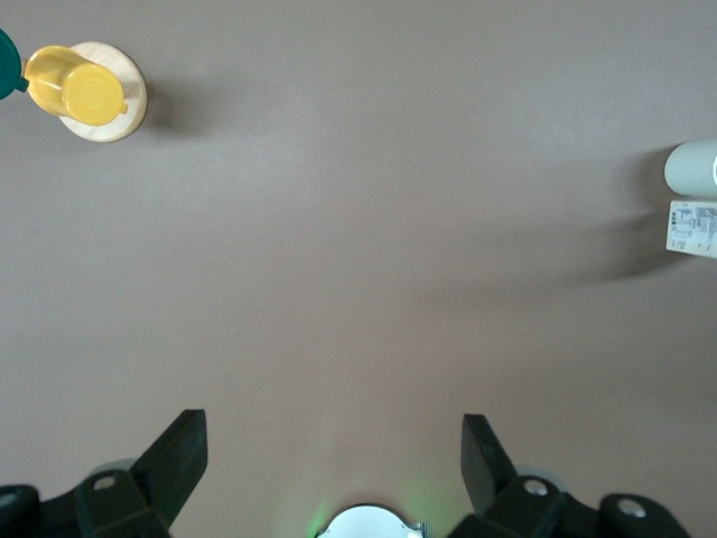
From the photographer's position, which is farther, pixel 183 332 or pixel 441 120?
pixel 183 332

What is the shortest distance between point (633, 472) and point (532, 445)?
176 millimetres

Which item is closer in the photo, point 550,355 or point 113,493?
point 113,493

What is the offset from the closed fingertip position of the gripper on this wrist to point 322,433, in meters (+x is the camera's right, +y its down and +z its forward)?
(-0.055, 0.198, 0.544)

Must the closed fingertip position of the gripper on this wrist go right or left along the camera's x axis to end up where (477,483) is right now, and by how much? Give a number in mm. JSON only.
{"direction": "right", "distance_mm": 45}

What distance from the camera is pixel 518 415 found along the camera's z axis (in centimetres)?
69.4

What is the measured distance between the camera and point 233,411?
704 millimetres

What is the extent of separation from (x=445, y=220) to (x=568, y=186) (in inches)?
7.15

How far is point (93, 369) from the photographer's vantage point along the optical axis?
69.5cm

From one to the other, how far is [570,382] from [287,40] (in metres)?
0.659

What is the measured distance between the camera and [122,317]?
676 mm

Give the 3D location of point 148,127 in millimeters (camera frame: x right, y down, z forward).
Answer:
(-306, -210, 617)

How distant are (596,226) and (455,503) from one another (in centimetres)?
50.3

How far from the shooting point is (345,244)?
2.115ft

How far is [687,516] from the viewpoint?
2.371 ft

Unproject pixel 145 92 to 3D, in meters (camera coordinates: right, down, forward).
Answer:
(-0.304, -0.254, 0.603)

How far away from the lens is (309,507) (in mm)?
737

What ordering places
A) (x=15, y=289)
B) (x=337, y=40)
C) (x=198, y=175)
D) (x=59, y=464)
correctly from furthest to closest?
1. (x=59, y=464)
2. (x=15, y=289)
3. (x=198, y=175)
4. (x=337, y=40)

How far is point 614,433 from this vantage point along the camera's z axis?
696 millimetres

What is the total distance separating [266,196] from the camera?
63.3 cm

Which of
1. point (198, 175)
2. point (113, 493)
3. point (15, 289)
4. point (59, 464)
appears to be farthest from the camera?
point (59, 464)

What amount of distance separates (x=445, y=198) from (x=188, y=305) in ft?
1.381

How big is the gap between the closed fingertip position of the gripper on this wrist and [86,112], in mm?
485

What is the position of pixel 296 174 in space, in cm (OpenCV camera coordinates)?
(-9.5, -14.3, 62.6)

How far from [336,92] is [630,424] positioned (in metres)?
0.686

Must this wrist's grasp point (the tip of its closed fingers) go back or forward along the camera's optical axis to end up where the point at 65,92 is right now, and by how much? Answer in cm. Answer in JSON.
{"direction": "forward", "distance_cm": 28.6}

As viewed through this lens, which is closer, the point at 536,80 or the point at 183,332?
the point at 536,80
